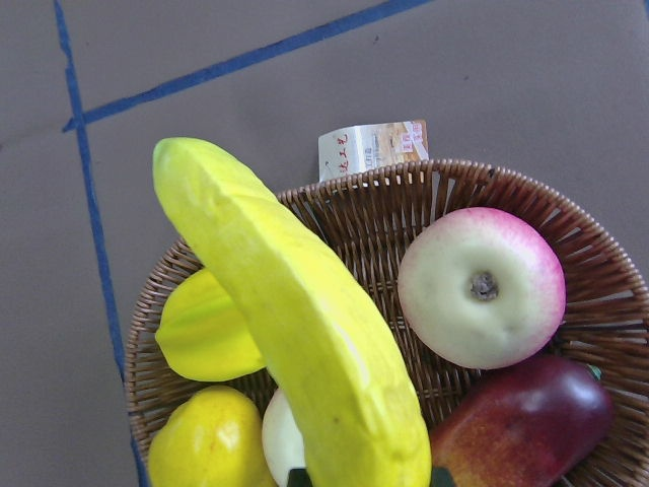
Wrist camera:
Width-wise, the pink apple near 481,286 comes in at 7.8 cm.
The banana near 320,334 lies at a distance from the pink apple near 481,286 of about 12.7 cm.
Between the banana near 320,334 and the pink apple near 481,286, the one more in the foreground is the banana.
